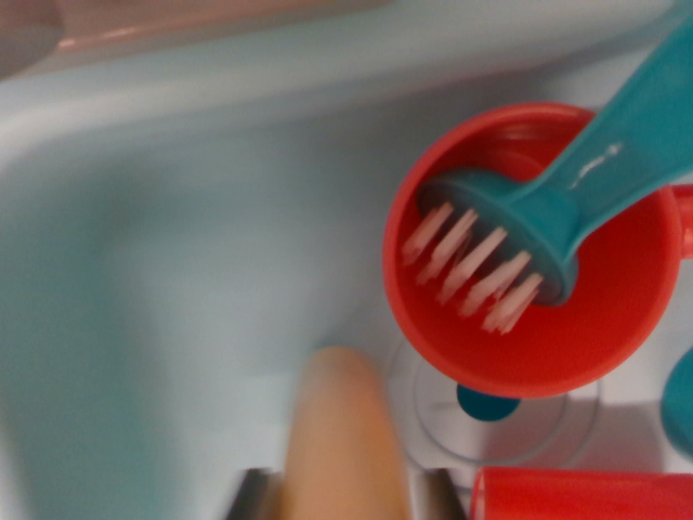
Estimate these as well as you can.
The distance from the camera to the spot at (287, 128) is 0.161 meters.
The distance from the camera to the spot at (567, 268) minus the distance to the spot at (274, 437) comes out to -0.047 meters.
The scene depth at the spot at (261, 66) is 0.103 meters.
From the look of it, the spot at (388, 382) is 0.180 meters from the camera.
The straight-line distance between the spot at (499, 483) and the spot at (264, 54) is 0.120 meters.
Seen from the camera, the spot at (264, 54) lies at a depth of 0.102 meters.
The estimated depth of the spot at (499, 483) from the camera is 0.167 meters.
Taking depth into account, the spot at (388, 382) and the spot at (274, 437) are 0.035 meters apart.
